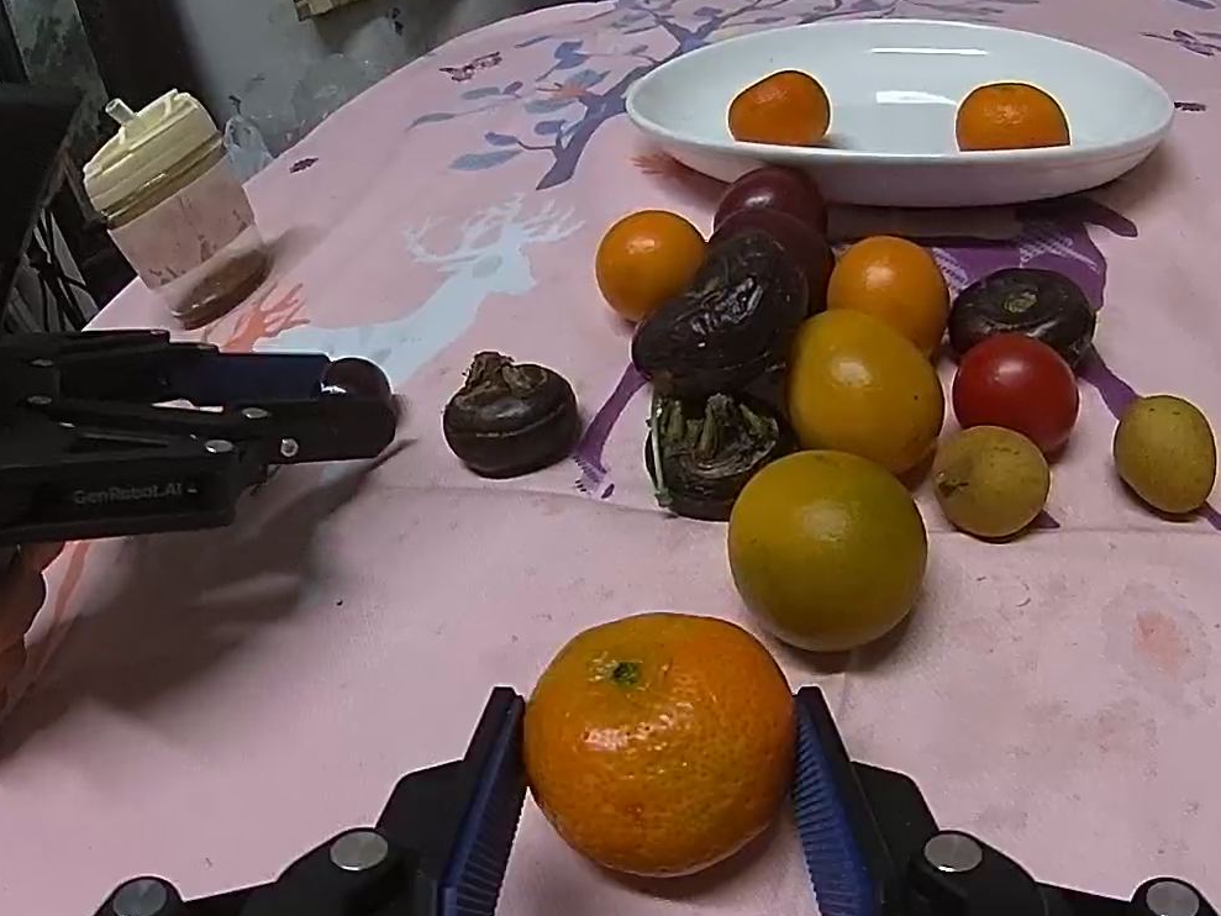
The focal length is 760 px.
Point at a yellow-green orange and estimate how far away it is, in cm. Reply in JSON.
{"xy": [829, 541], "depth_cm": 13.0}
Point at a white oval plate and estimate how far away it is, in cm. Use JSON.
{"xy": [898, 79], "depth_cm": 36.0}
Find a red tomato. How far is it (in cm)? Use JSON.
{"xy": [1014, 380], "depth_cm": 15.9}
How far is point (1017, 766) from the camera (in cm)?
12.2
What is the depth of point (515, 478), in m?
0.21
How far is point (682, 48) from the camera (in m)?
0.49
